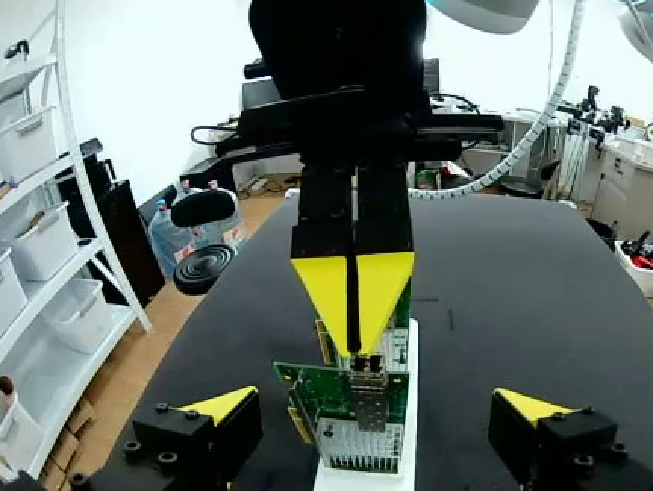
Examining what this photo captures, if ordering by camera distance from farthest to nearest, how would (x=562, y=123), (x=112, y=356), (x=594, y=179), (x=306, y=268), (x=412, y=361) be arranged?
(x=562, y=123) → (x=594, y=179) → (x=112, y=356) → (x=412, y=361) → (x=306, y=268)

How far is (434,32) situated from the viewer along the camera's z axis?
229.6 centimetres

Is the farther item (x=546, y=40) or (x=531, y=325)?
(x=546, y=40)

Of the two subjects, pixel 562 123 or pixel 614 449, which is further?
pixel 562 123

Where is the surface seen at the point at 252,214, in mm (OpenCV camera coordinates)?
(-621, -263, 2607)

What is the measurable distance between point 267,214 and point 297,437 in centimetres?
238.9

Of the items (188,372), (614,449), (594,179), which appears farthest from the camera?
(594,179)

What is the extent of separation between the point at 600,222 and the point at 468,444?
211.0 centimetres

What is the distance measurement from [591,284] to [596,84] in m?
3.033

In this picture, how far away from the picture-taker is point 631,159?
1.134 meters

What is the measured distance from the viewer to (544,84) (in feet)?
7.196

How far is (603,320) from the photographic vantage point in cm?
29.4

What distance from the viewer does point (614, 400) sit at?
19.8cm

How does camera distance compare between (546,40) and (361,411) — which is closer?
(361,411)

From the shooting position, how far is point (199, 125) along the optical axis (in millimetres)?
2512

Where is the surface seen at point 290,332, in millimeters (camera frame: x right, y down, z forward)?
(-45, 103, 370)

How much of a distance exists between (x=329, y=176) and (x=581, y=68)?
3.327 meters

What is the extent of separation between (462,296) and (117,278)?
1.551 m

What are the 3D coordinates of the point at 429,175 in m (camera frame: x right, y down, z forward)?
(0.786, -0.562, 2.356)

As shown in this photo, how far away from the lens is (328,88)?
13.5 centimetres

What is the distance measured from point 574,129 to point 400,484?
2635 millimetres

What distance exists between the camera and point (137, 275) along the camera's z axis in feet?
5.368

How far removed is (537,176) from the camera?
2.286 metres
